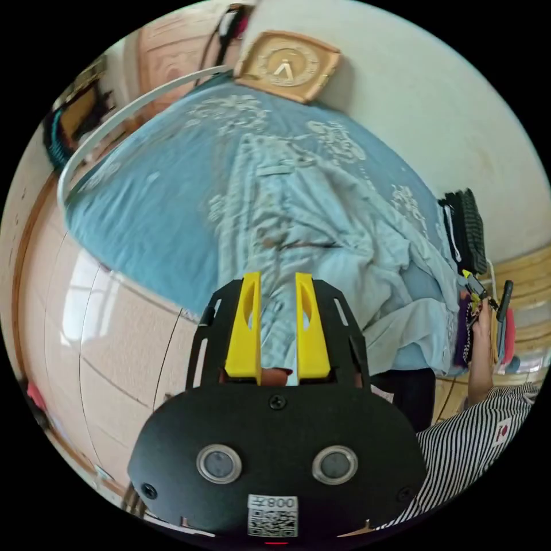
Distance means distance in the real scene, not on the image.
the spot at (372, 328) / the spot at (305, 209) distance: 27 centimetres
the spot at (388, 240) / the spot at (326, 344) distance: 39 centimetres
the spot at (159, 399) / the spot at (243, 137) distance: 113 centimetres
